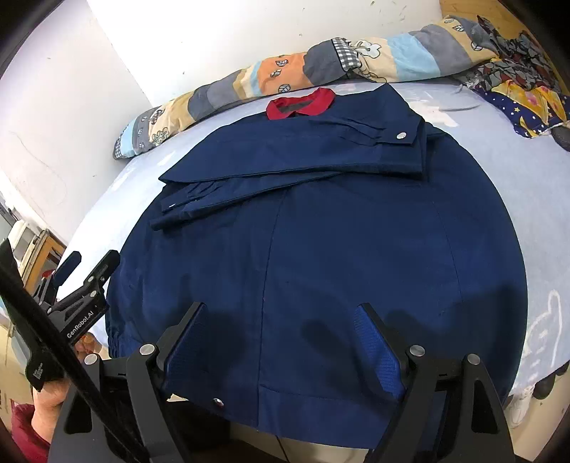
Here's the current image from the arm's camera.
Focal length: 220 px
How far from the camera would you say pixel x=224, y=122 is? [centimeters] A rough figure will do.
61 cm.
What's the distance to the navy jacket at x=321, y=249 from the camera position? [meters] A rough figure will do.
0.19 m.
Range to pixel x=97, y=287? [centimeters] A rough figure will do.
14 cm.
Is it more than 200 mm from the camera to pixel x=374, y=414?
No.
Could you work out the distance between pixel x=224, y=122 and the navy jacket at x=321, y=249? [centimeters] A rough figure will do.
61 cm.
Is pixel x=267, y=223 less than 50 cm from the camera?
Yes.
